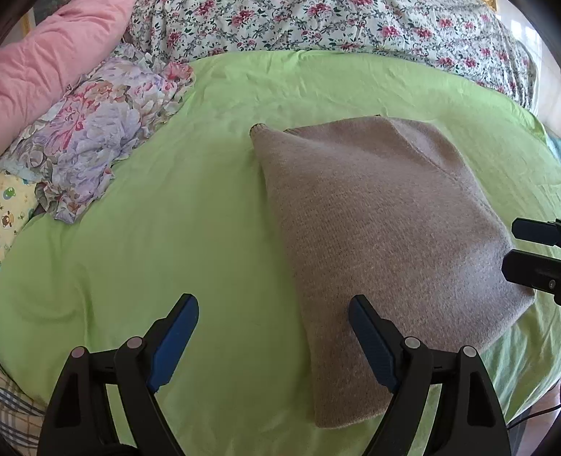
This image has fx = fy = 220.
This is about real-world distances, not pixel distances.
The Euclidean distance from the point at column 374, row 394 to the point at column 131, row 254 measures 25.6 cm.
The point at column 91, row 155 lies at roughly 28.1 cm from the camera.
The point at column 379, row 284 appears at a camera distance of 12.2 cm.
